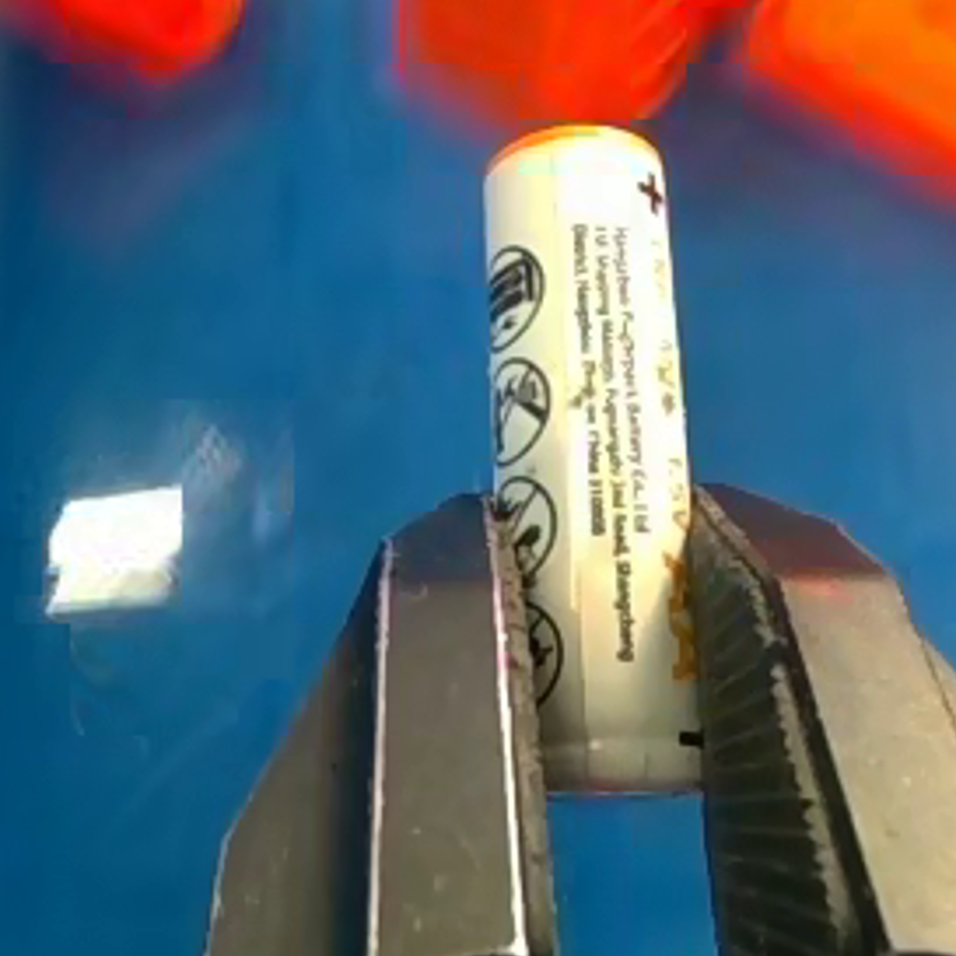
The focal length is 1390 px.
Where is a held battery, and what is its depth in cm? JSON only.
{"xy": [583, 435], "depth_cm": 10.2}
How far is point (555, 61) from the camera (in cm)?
13.0
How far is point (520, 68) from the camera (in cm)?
13.4
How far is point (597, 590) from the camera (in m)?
0.10
